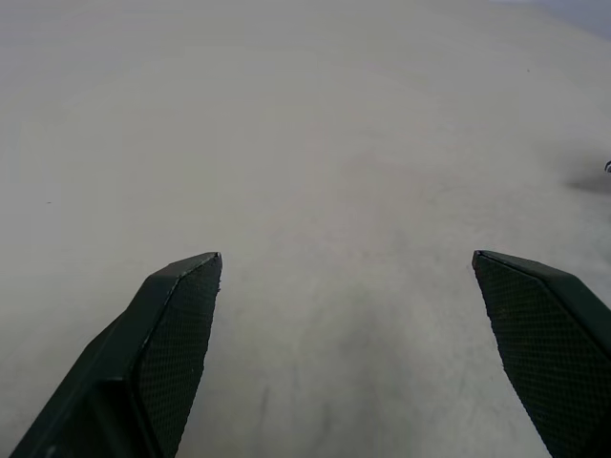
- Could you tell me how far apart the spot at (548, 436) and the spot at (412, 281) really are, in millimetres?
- roughly 114 millimetres
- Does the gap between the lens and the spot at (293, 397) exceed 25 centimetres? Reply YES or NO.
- NO
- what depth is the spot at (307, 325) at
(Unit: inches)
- roughly 6.2 inches
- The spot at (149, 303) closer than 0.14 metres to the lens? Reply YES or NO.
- YES
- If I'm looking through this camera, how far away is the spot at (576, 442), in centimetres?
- roughly 6.3 centimetres
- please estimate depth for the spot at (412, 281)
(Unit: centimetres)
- roughly 18.3 centimetres
